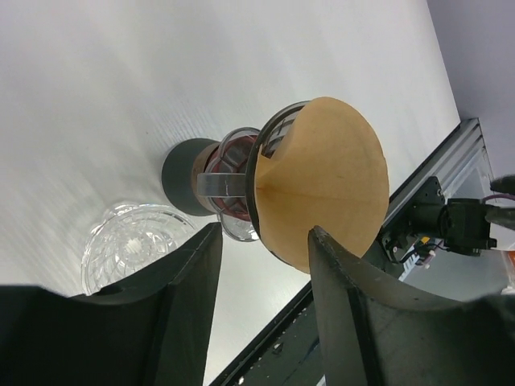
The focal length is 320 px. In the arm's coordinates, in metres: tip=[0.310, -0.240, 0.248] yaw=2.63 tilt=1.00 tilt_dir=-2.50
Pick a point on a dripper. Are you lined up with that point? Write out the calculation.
Dripper: pixel (227, 179)
Spot straight below the gripper: (155, 212)
Gap right in the image ≈ -0.004 m
Gap up in the image ≈ 0.027 m
Image right, in the arm's axes = (cos(yaw), sin(yaw)) = (cos(2.63), sin(2.63)) = (-0.872, 0.490)
Image up, in the arm's axes = (-sin(yaw), cos(yaw)) = (-0.490, -0.872)
Move = gap right * image right + gap up * image up = -0.004 * (-0.872, 0.490) + 0.027 * (-0.490, -0.872) = (-0.010, -0.026) m
Target = tip + move = (0.310, -0.240) + (-0.010, -0.026) = (0.300, -0.266) m
Length of the move = sqrt((-0.010)^2 + (-0.026)^2) = 0.028 m
Lined up (within 0.02 m)? 0.028 >= 0.02, so no
